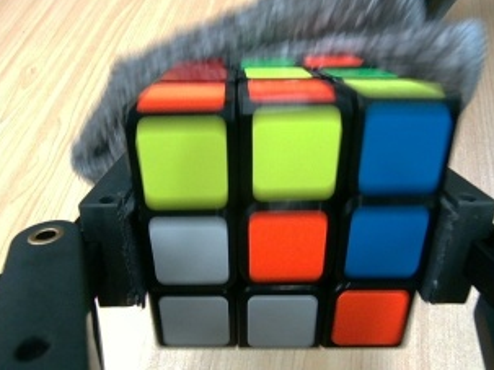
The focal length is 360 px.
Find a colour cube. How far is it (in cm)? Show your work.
Position in the image: (289, 149)
Edge pixels: (137, 201), (437, 201)
Apparent size = 437 - 137 = 300 px
Physical size ~ 6.0 cm
Distance = focal length * physical size / apparent size = 360 * 6.0 / 300 = 7.2 cm
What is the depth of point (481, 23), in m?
0.244
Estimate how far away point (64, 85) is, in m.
0.312
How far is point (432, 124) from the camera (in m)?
0.064
